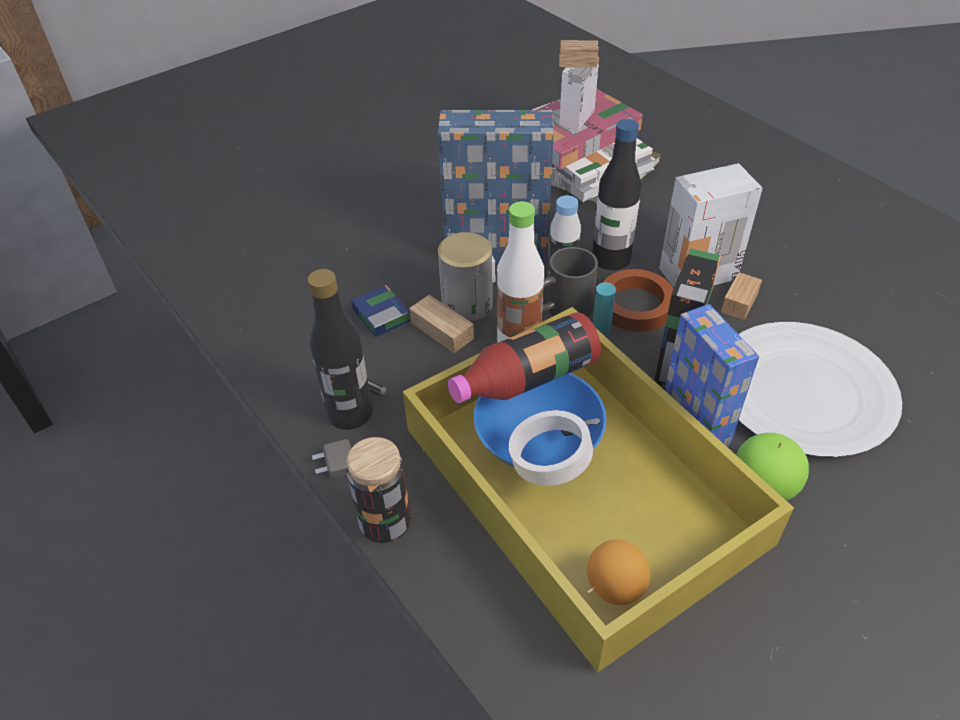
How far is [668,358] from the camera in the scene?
1044 mm

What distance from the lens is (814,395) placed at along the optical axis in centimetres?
108.1

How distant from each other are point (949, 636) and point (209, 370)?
1771mm

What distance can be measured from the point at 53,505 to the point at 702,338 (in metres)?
1.58

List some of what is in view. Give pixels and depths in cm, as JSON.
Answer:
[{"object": "block", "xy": [578, 53], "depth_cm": 130.6}]

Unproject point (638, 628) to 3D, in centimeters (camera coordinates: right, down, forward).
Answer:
(15.8, 26.8, 82.8)

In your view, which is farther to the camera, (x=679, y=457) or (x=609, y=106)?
(x=609, y=106)

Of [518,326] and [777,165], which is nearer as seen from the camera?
[518,326]

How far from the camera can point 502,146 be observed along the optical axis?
112.8cm

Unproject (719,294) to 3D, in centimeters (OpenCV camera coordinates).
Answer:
(35.3, -9.6, 122.3)

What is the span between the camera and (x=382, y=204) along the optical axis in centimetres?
139.1

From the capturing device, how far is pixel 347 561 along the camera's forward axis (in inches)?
69.35

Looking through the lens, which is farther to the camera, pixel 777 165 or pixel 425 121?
pixel 425 121

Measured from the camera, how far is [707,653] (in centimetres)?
85.3

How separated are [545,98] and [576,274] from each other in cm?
56.3

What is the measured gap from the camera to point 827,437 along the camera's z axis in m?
1.03

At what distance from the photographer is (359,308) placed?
1.19 m

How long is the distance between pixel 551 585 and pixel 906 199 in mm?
958
